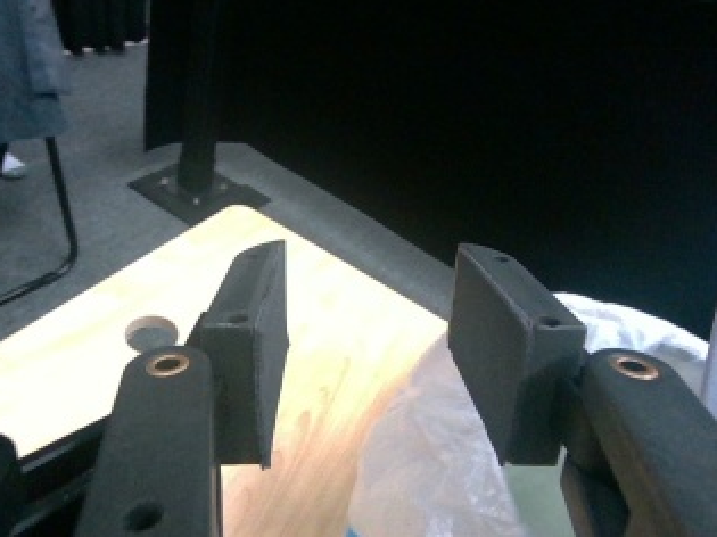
the thin white plastic liner at (629, 326) distance from lens (metres): 0.280
pixel (713, 55) z-depth (metres): 1.123
estimated depth of pixel (497, 385) (metres): 0.089
depth at pixel (551, 233) (metres): 1.469
